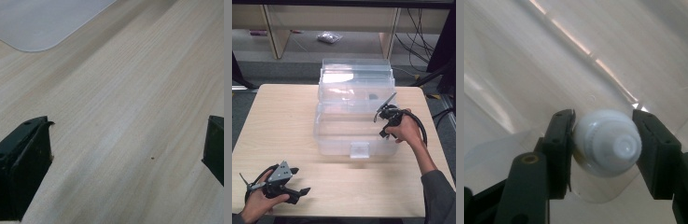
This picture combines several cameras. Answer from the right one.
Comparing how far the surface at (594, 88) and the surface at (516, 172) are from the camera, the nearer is the surface at (516, 172).
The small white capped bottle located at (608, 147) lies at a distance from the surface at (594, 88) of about 10.3 centimetres.
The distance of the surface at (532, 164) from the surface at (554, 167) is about 1.0 centimetres.
